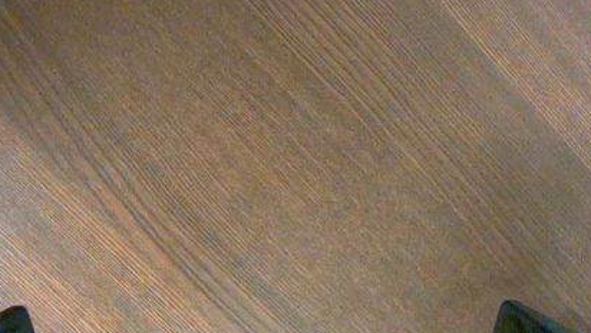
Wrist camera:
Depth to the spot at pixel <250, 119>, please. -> 322 mm
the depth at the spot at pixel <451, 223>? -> 348 mm
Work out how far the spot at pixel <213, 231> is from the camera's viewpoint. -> 315 mm
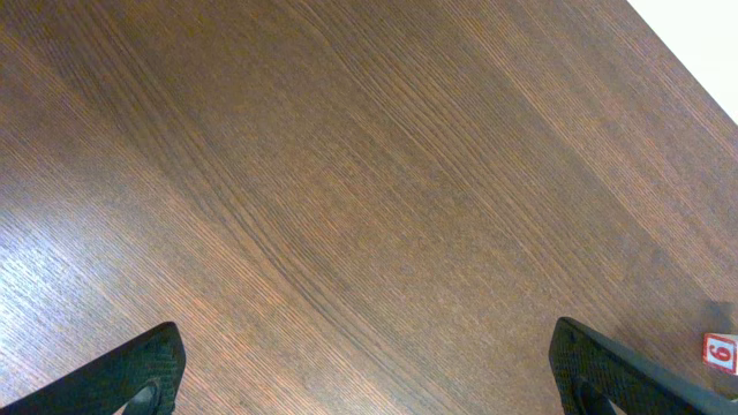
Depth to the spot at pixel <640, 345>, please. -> 354 mm
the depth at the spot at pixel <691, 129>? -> 368 mm
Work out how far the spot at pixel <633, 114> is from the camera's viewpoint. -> 360 mm
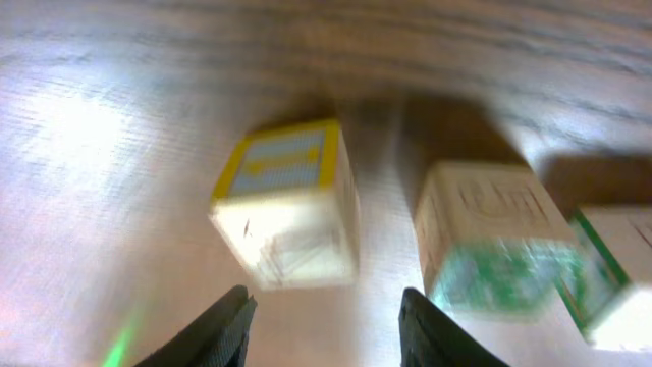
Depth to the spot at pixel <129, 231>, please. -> 129 mm
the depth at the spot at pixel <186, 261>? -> 139 mm
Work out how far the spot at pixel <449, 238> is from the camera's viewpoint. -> 80 mm
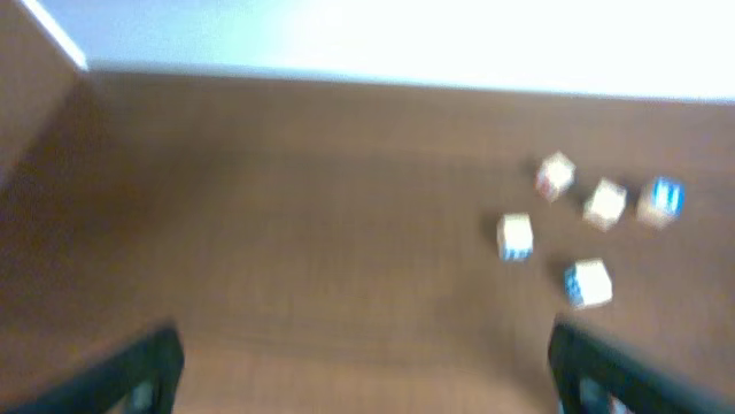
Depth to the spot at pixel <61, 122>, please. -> 557 mm
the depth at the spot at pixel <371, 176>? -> 497 mm
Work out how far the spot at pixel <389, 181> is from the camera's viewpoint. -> 494 mm
